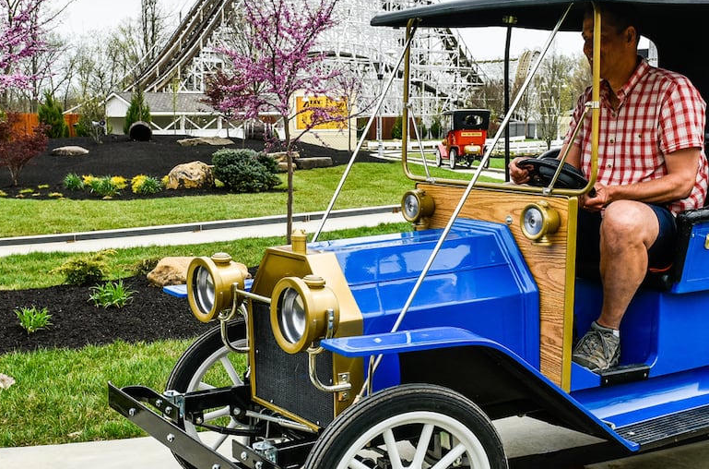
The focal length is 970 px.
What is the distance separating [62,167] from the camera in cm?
2656

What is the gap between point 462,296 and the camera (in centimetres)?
425

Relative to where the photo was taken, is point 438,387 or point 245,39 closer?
point 438,387

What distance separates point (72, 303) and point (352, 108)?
80.1ft

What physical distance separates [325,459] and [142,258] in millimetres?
8988

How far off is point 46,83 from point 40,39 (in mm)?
53151

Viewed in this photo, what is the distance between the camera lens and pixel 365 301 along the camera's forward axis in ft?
13.2

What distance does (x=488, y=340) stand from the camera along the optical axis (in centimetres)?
392

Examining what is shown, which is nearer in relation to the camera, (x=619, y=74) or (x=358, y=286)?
(x=358, y=286)

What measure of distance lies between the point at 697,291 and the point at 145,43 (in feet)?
178

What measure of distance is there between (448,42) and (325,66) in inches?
971

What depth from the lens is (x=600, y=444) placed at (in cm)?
538

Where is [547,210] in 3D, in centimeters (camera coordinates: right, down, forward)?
(86, -10, 433)

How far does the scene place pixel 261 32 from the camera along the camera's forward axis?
16.4 metres

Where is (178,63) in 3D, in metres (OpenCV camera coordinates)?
(-9.09, -8.80, 50.28)

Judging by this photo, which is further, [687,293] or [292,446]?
[687,293]

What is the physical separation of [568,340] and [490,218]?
2.36ft

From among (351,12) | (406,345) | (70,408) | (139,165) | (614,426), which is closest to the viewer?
(406,345)

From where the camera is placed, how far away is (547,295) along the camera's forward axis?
14.5 ft

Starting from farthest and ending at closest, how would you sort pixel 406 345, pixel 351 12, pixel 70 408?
pixel 351 12 > pixel 70 408 > pixel 406 345

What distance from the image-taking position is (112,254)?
39.6 ft

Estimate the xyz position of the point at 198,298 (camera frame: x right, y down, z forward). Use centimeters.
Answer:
(-75, 31, 464)

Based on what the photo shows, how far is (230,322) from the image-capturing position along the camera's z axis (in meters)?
4.65
